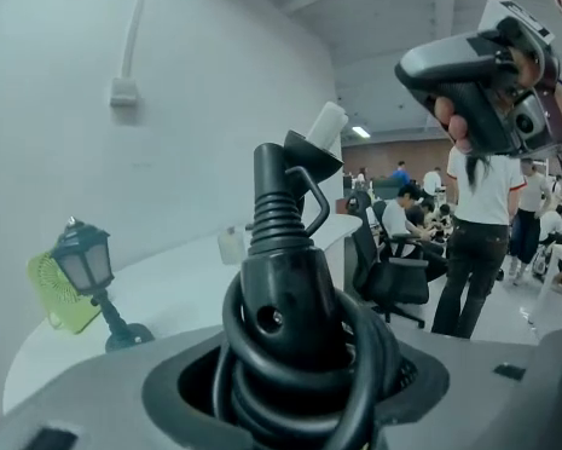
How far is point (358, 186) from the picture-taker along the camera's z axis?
12.942 feet

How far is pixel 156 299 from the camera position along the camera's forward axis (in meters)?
0.33

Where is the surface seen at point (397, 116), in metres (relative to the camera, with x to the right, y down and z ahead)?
(3.032, -2.933, 3.924)

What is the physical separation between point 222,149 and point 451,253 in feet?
4.88

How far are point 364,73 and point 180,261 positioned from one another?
135.82 inches

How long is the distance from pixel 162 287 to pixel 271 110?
113.1 cm

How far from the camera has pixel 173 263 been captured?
526 millimetres

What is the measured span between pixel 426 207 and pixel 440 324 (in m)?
2.11

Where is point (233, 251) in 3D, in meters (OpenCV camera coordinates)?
(-0.121, 0.066, 0.457)

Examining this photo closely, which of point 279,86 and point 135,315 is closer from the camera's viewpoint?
point 135,315

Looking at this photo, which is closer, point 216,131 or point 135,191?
point 135,191

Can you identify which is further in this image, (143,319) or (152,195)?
(152,195)

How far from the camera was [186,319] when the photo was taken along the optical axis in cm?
27.2

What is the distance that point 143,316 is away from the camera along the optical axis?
278mm

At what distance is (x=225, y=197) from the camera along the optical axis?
2.860ft

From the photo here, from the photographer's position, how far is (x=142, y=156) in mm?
561

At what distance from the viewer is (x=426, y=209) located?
2.39m

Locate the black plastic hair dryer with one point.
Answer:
(276, 286)
